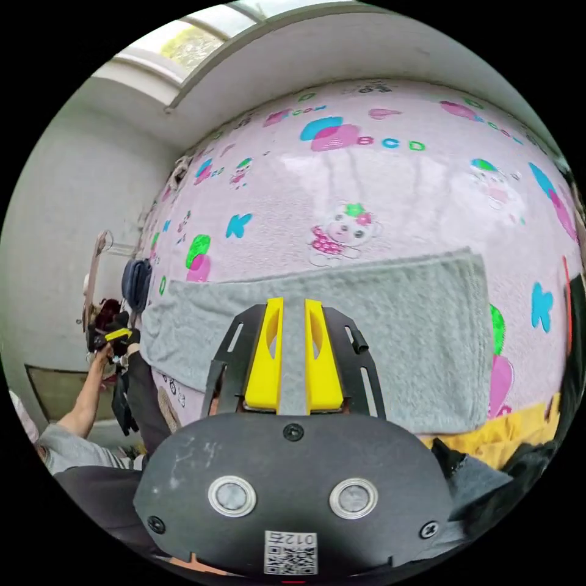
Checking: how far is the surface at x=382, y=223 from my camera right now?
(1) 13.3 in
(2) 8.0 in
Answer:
2
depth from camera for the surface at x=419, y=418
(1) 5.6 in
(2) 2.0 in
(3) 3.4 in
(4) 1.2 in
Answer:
1
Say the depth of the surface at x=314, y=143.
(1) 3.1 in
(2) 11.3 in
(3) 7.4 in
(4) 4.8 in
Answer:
2
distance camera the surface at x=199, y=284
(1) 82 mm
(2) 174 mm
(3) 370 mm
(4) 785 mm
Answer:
3
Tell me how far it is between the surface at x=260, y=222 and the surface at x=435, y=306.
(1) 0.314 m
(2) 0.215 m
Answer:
1
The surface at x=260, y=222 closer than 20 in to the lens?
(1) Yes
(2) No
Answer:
1
